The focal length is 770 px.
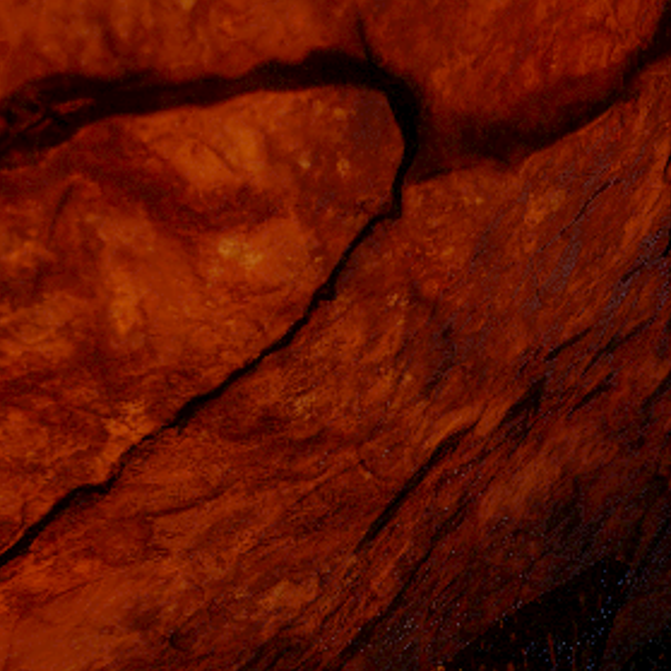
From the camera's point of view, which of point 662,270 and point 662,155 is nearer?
point 662,155

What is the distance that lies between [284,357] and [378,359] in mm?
161

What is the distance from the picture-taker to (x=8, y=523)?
3.24 ft

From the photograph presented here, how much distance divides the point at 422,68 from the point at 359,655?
1.30 meters

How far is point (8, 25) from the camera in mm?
740

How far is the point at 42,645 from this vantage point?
115cm

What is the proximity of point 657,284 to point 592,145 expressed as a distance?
2.10ft

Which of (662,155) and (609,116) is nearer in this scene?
(609,116)

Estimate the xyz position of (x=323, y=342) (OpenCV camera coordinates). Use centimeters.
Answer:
(-1, 1, 105)

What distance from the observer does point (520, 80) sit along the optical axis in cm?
97

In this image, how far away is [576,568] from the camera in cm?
215

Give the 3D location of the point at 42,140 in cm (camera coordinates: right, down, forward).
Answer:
(-27, -18, 80)

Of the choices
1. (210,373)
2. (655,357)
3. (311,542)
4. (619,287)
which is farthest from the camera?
(655,357)

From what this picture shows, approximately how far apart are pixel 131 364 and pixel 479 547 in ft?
3.92

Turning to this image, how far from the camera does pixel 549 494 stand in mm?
1930

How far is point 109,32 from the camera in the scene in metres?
0.77

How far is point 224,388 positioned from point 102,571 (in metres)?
0.32

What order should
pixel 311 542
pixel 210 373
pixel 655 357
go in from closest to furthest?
pixel 210 373 → pixel 311 542 → pixel 655 357

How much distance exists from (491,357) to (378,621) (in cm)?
73

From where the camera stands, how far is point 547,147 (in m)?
1.03

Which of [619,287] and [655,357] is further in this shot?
[655,357]

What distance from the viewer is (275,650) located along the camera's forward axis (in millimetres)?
1495

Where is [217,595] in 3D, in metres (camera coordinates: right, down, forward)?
(-0.18, 0.42, 1.30)
